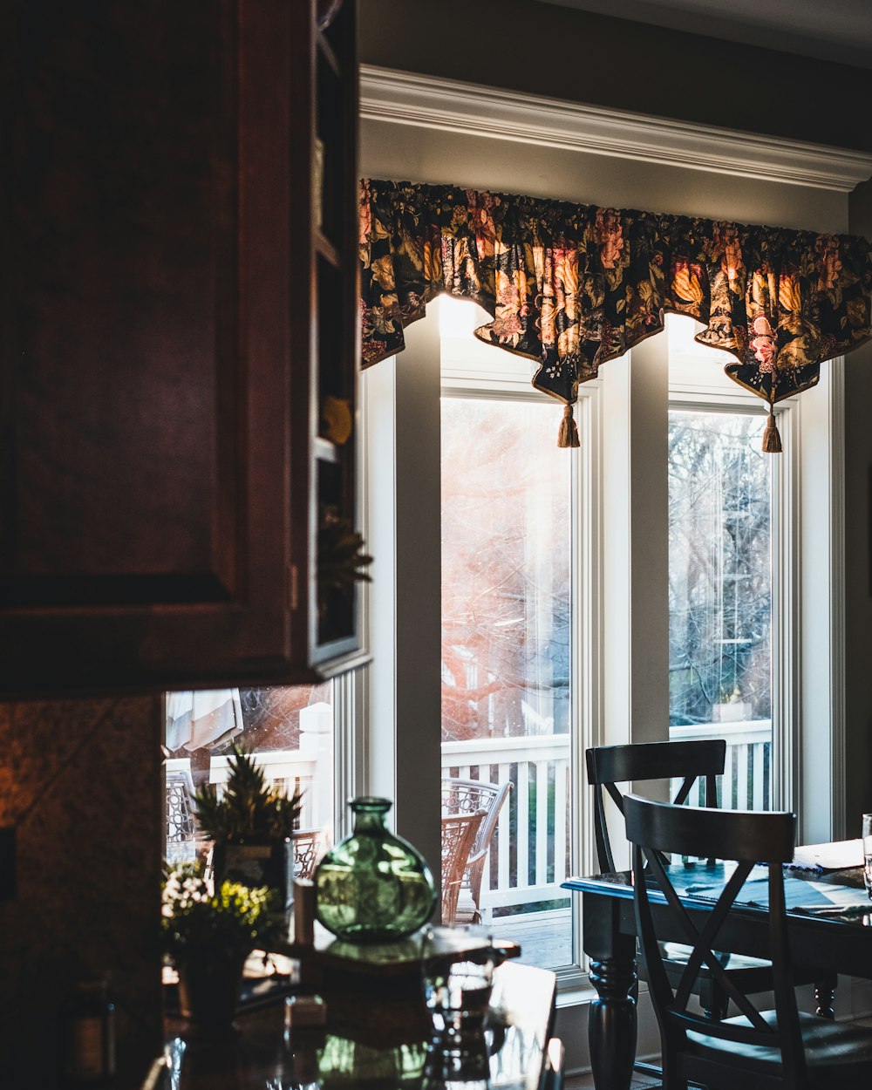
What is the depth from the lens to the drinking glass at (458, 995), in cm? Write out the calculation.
Opposite edges: (460, 929), (456, 1049)
Real size parallel to the image plane ≈ 16.1 cm
Apparent size = sqrt((460 - 456)^2 + (1049 - 929)^2) = 120 px
Focal length ≈ 1150 px
Depth = focal length * real size / apparent size = 1150 * 16.1 / 120 = 154.3 cm
